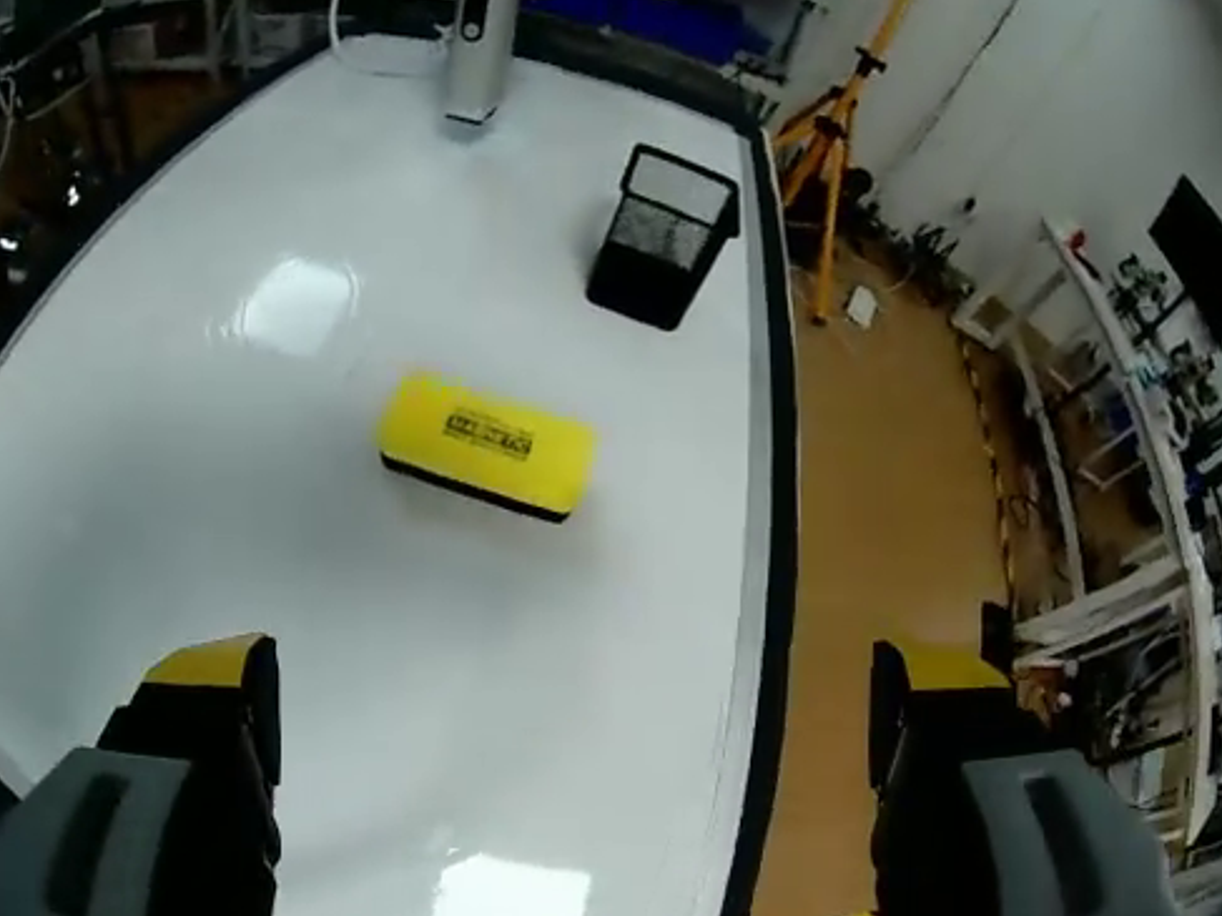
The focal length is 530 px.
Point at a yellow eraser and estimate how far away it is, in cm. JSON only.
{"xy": [508, 455], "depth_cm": 26.7}
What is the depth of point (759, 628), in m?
0.275
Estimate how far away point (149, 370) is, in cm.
26.3
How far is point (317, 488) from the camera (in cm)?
25.9
